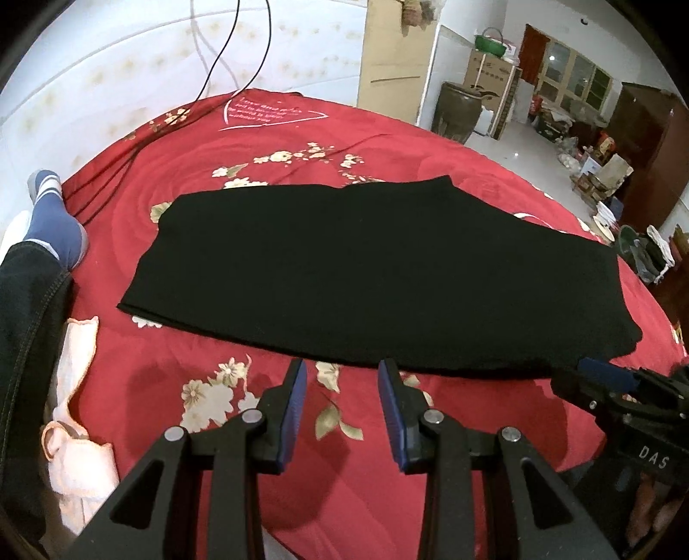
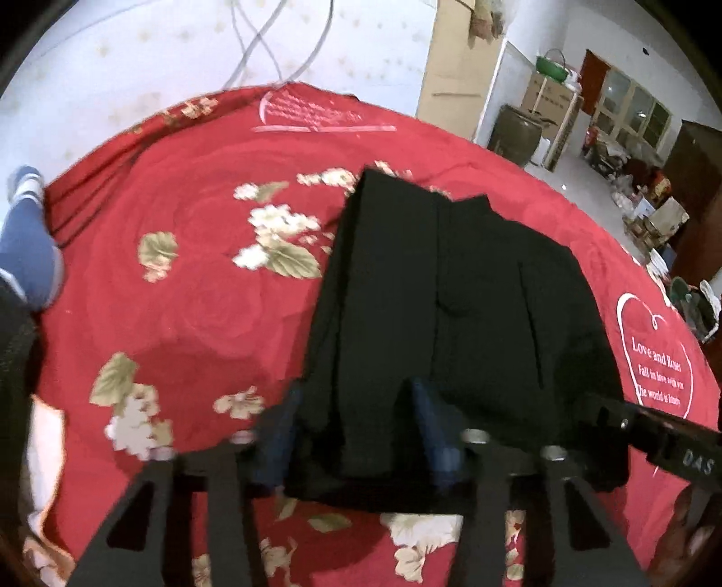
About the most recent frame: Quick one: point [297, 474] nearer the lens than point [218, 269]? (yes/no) yes
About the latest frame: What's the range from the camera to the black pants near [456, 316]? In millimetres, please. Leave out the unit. 138
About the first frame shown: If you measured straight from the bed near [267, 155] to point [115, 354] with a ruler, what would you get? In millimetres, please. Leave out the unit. 302
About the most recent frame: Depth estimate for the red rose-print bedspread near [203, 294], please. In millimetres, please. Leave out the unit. 156
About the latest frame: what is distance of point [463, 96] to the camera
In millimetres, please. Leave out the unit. 900
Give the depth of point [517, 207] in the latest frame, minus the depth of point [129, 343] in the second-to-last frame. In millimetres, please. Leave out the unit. 75
